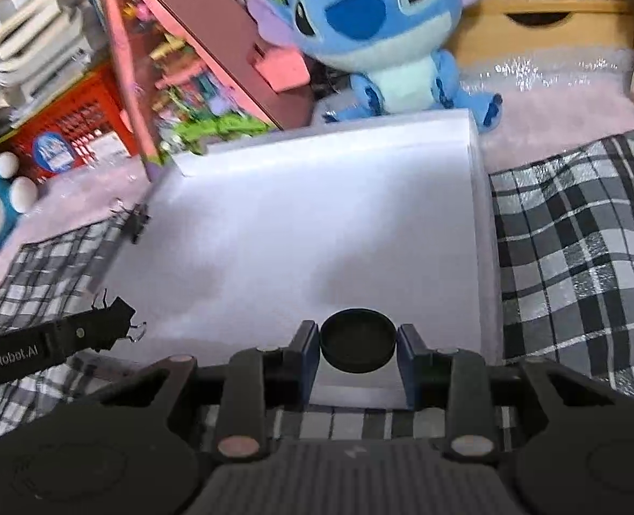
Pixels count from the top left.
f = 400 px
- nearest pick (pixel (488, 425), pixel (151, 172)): Pixel (488, 425)
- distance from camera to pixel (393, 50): 27.6cm
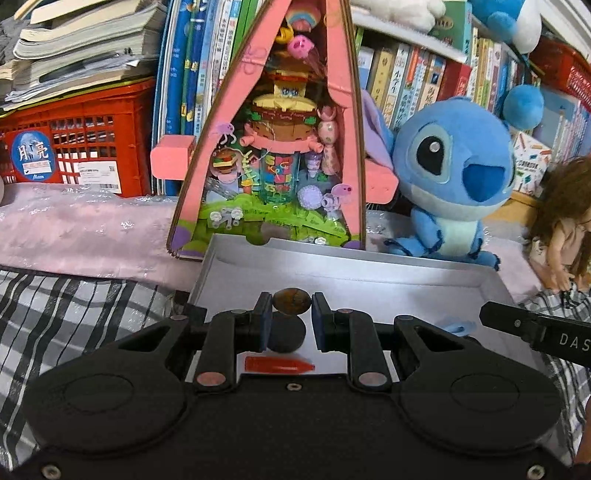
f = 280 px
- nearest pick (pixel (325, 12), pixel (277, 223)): Pixel (325, 12)
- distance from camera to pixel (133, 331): 15.6cm
